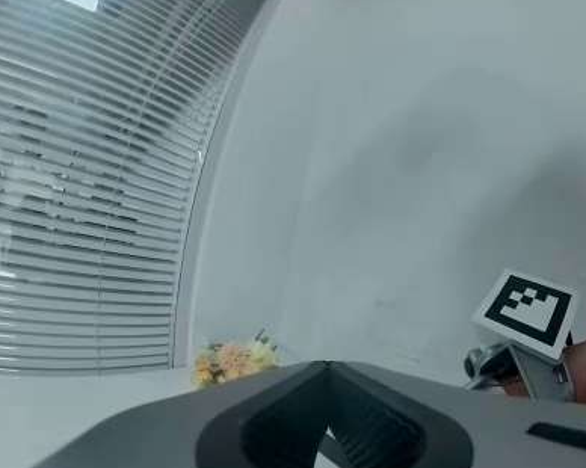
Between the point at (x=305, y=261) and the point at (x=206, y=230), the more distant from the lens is the point at (x=305, y=261).
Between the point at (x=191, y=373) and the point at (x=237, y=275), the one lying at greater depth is the point at (x=237, y=275).
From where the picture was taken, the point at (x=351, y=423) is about 7.5 cm away.
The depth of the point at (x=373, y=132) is 58.9 cm.
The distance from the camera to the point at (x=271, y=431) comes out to 6.1 cm.
